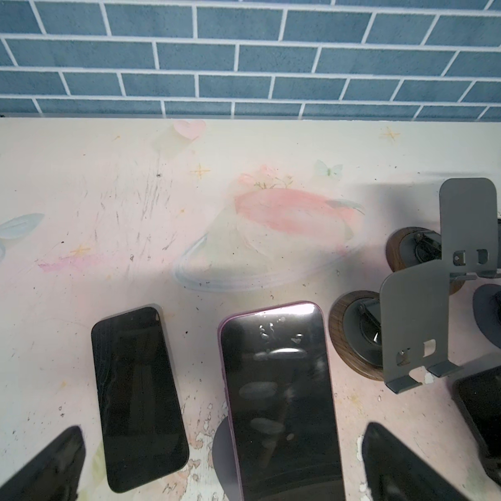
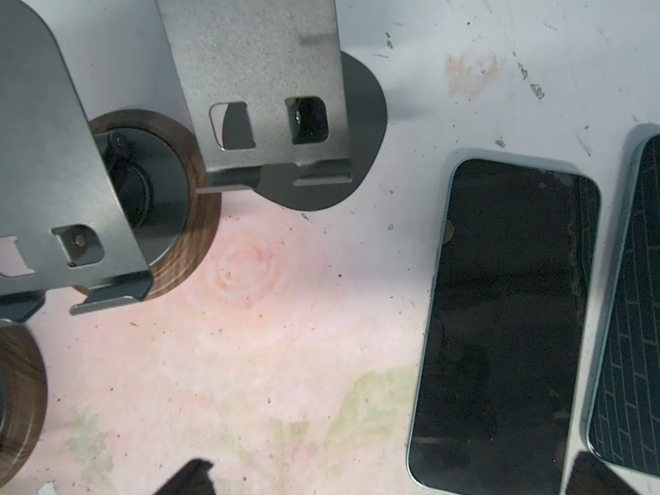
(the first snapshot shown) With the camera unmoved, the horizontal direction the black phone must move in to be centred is right.
